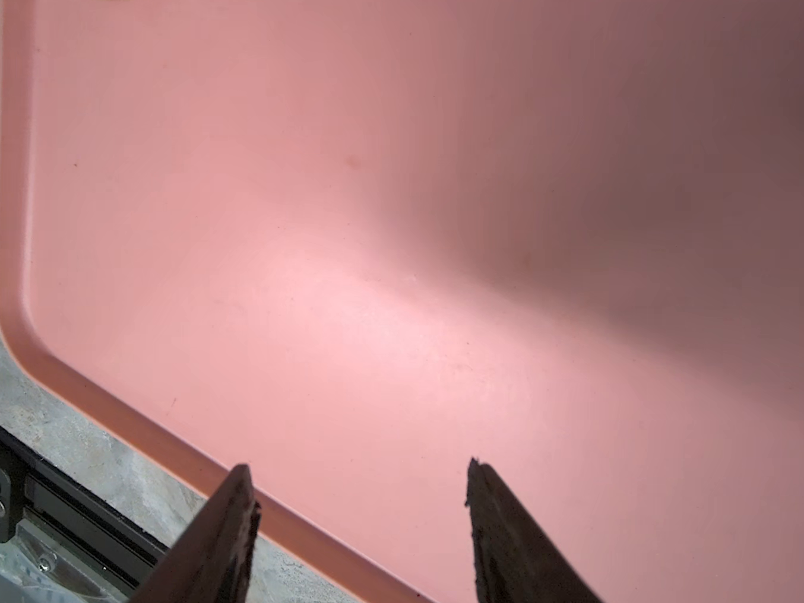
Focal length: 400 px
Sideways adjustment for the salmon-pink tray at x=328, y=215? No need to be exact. Left: 1cm
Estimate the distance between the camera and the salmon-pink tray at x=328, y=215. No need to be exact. 15cm
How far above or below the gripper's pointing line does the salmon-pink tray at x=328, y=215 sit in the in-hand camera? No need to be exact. Up: 3cm
